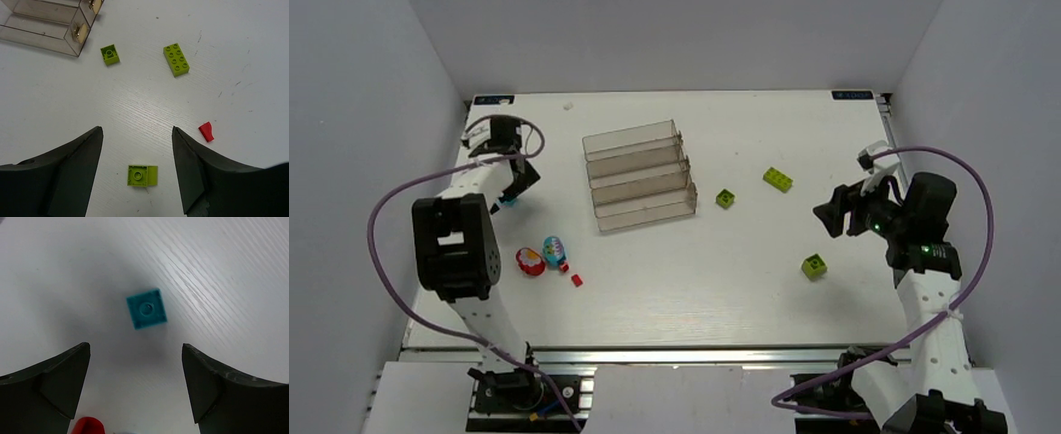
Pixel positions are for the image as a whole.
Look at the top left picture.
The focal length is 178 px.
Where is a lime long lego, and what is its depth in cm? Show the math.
Location: (176, 59)
Endpoints: (169, 45), (183, 74)
Size in the image = sqrt((183 - 169)^2 + (74 - 45)^2) = 32 px
True size: about 6.8 cm
Depth = focal length * true size / size in the image = 178 * 6.8 / 32 = 37.8 cm
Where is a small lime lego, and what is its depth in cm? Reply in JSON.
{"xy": [110, 54], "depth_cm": 36.9}
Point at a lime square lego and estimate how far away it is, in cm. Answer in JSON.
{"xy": [143, 175], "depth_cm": 28.4}
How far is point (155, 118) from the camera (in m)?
0.345
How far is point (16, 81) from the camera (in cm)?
39.3
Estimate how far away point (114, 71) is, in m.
0.380
